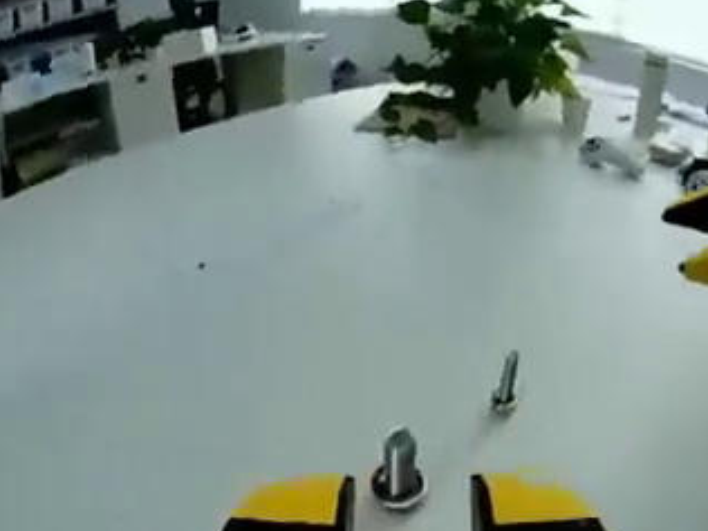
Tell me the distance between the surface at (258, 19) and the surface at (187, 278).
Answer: 478.5 centimeters
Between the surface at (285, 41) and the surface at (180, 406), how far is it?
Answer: 309.7 centimeters
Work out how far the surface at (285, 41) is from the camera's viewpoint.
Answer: 297.5 centimeters
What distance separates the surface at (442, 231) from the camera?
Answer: 60.5 centimeters
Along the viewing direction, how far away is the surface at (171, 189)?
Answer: 77.3 centimeters
